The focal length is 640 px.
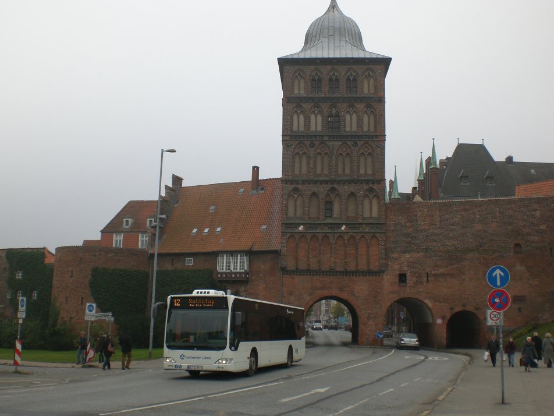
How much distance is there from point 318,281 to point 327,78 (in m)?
16.6

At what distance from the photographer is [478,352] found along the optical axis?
4230 centimetres

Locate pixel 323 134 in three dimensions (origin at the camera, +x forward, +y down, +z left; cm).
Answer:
(5137, -592, -372)

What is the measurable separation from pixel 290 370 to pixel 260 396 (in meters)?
9.64

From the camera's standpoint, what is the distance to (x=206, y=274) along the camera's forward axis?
5187cm

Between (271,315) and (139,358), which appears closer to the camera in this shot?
(271,315)

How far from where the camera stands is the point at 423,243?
161 feet

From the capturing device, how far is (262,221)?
5376 cm

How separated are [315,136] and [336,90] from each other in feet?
14.4

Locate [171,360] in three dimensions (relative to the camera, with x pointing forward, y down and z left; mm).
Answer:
(20970, 4983, 3460)

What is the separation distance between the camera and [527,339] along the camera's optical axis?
2626 cm

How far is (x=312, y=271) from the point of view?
163ft

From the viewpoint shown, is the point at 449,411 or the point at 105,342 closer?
the point at 449,411

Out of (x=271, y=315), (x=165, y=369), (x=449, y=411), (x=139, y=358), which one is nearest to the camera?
(x=449, y=411)

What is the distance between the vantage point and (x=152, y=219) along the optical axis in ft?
186

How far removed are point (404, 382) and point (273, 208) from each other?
3404 cm

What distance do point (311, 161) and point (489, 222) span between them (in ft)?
47.3

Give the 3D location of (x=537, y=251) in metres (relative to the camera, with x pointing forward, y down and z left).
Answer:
(47.39, 3.21, -19.27)

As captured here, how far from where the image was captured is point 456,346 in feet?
171

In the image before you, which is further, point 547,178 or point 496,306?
point 547,178

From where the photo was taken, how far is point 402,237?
162 ft

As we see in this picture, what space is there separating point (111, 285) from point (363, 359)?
2497 cm

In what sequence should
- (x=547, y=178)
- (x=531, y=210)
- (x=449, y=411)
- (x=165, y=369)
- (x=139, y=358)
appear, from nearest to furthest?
(x=449, y=411) → (x=165, y=369) → (x=139, y=358) → (x=531, y=210) → (x=547, y=178)
